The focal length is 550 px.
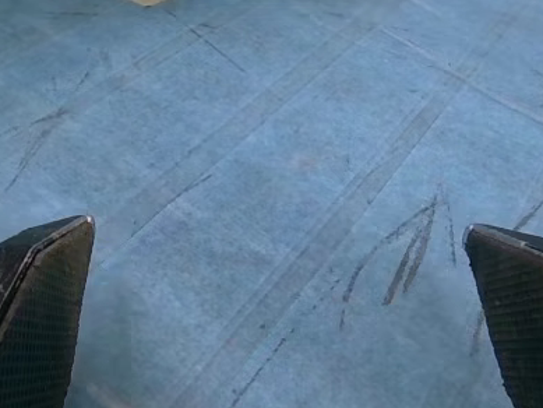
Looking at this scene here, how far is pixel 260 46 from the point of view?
7.33 inches

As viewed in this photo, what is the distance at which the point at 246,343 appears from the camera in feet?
0.372

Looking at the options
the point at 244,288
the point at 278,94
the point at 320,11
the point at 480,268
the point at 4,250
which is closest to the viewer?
the point at 4,250

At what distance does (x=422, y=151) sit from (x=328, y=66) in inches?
1.75

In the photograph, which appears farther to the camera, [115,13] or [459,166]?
[115,13]

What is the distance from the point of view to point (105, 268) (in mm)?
119

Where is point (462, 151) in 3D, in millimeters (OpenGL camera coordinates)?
(55, 15, -165)

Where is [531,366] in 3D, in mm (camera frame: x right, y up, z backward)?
(38, -24, -86)

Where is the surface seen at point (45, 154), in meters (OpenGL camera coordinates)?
(-0.059, 0.013, -0.139)

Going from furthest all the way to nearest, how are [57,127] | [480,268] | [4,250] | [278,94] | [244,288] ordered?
[278,94] > [57,127] > [244,288] > [480,268] > [4,250]

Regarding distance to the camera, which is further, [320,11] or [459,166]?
[320,11]

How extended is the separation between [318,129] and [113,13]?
8.6 cm

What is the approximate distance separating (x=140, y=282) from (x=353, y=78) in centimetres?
10.2

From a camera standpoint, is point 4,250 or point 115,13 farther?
point 115,13

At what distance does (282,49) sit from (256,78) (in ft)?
0.066

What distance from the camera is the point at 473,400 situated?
11.3cm

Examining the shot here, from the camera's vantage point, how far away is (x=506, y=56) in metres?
0.204

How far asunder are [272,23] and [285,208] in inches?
3.47

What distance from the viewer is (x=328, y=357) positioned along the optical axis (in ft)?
0.376

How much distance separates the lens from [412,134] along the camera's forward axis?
16.7 cm

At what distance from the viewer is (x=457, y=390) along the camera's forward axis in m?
0.114

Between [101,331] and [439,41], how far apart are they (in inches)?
6.26

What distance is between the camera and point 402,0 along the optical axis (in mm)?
222
